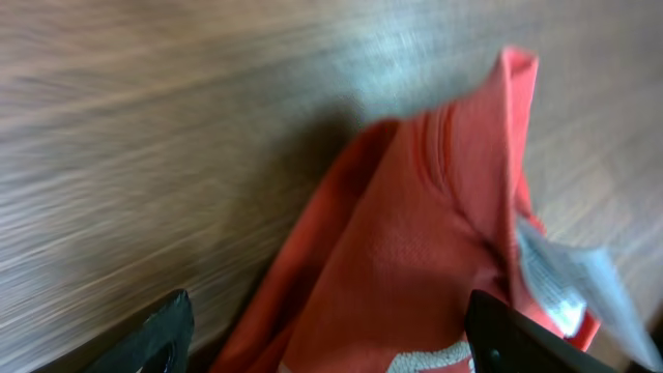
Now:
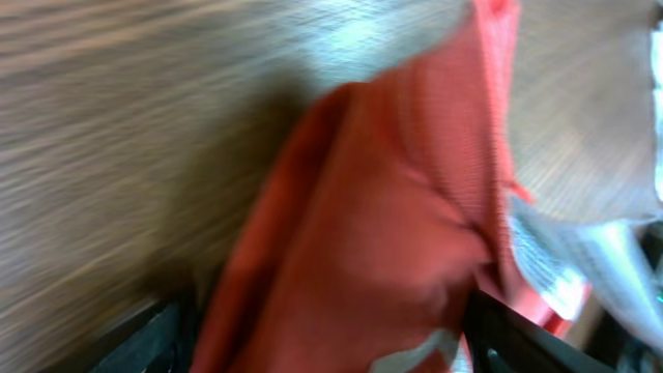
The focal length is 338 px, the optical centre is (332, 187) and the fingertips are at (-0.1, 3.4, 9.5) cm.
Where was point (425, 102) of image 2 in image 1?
[451, 140]
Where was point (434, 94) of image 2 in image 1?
[459, 135]
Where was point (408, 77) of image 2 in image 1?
[438, 118]
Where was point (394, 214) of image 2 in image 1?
[420, 227]
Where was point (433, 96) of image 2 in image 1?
[458, 137]
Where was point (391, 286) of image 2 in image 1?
[415, 288]
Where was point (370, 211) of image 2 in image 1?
[401, 223]
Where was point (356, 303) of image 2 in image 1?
[382, 297]
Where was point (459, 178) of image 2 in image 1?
[477, 204]
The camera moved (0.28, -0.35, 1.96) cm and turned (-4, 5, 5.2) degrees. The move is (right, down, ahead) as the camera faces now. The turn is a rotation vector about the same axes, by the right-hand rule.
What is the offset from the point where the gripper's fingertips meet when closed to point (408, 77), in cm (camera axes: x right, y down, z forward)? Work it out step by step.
In image 1: (438, 118)
Lens distortion: small
With the camera's turn undone = (438, 118) rotated by (4, -5, -5.2) degrees = (400, 87)
Parallax in y = 87 - 77 = 10 px
Pixels from centre = 87 - 187 = -100 px
Depth = (focal length * move down - pixels from centre * move ahead) / parallax = (338 * (-0.35) - (-100) * 1.96) / 10 = (-118.3 - (-196)) / 10 = 77.7 / 10 = 7.8 cm
Right of the camera = (x - centre x) * depth / focal length = (408 - 332) * 7.8 / 338 = 1.8 cm
Down from the camera = (y - centre y) * depth / focal length = (77 - 187) * 7.8 / 338 = -2.5 cm
From the fingertips = (right, down, depth) - fingertips = (1.8, -2.5, 7.8) - (-0.1, 3.4, 9.5) = (1.9, -5.9, -1.7) cm
Between the fingers? no
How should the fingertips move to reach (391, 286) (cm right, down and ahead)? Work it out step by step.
In image 1: (415, 288)
Lens distortion: small
With the camera's turn undone = (415, 288) rotated by (4, -5, -5.2) degrees = (391, 255)
Parallax in y = 255 - 286 = -31 px
Pixels from centre = 255 - 187 = 68 px
Depth = (focal length * move down - pixels from centre * move ahead) / parallax = (338 * (-0.35) - 68 * 1.96) / (-31) = (-118.3 - 133.28) / (-31) = -251.58 / (-31) = 8.1 cm
Right of the camera = (x - centre x) * depth / focal length = (391 - 332) * 8.1 / 338 = 1.4 cm
Down from the camera = (y - centre y) * depth / focal length = (286 - 187) * 8.1 / 338 = 2.4 cm
From the fingertips = (right, down, depth) - fingertips = (1.4, 2.4, 8.1) - (-0.1, 3.4, 9.5) = (1.5, -1.0, -1.4) cm
Between the fingers? maybe
